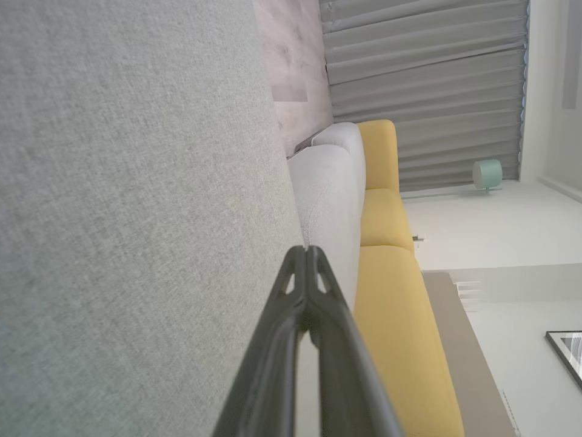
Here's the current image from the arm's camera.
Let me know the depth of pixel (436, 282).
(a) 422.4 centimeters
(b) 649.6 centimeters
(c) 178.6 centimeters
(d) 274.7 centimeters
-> (c) 178.6 centimeters
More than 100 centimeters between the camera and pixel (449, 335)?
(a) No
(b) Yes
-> (b) Yes
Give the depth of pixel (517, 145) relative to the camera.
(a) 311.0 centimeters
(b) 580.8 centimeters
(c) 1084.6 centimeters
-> (a) 311.0 centimeters
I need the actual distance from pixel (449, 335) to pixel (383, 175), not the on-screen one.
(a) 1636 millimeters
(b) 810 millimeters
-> (a) 1636 millimeters
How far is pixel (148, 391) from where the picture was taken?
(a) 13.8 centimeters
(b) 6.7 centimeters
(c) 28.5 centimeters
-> (a) 13.8 centimeters
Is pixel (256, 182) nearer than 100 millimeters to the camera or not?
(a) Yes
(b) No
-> (b) No
